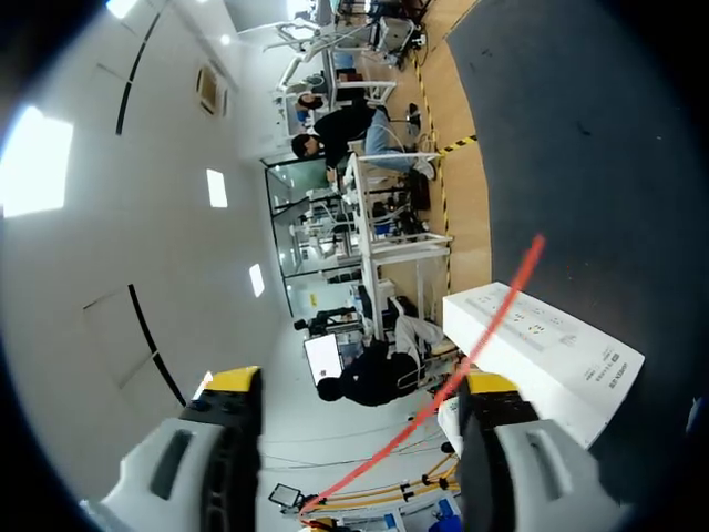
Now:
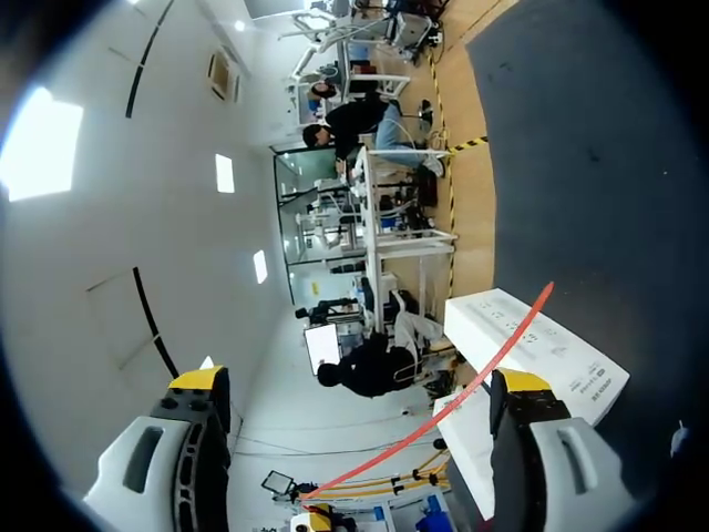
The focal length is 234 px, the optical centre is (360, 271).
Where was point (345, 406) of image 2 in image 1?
[349, 415]
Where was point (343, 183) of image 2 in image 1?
[335, 191]
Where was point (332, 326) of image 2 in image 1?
[332, 336]
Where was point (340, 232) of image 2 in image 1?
[335, 241]
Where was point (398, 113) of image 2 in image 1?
[386, 118]
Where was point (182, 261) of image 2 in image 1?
[177, 277]
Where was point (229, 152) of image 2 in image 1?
[220, 166]
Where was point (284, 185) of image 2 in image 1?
[277, 198]
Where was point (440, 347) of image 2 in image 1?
[442, 350]
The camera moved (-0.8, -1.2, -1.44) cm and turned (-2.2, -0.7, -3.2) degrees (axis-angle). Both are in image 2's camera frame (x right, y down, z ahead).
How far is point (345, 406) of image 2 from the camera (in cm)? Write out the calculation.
Same point in image 1: (349, 415)
Lens distortion: too large to triangulate
Estimated depth ≈ 284.1 cm
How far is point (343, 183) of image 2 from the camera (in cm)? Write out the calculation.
Same point in image 1: (335, 191)
Lens distortion: small
Without the rotation = (335, 191) rotated by (2.2, 0.7, 3.2) degrees = (342, 180)
Parallax in y = 180 − 183 = -3 px, too small to triangulate
Estimated depth ≈ 205.7 cm
